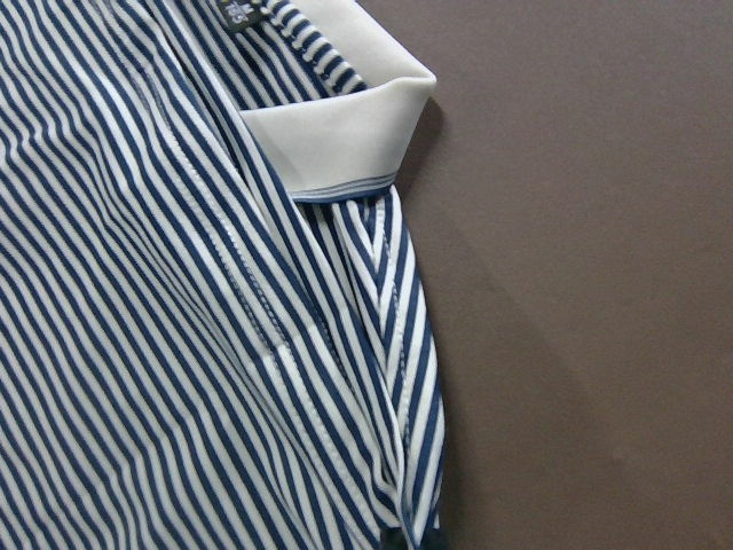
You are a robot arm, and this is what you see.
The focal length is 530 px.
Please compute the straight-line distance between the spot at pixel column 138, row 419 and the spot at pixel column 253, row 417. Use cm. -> About 4.6 cm, straight-line.
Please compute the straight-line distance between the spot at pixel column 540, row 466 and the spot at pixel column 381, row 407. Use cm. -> About 5.7 cm, straight-line.
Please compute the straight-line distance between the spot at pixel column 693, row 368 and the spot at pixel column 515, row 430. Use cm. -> About 6.0 cm, straight-line.
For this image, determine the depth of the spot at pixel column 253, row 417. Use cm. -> About 18.3 cm from the camera.
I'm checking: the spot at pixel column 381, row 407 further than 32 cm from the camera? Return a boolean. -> false
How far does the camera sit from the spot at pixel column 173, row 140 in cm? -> About 19.7 cm from the camera.
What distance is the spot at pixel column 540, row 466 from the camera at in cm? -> About 17.4 cm.
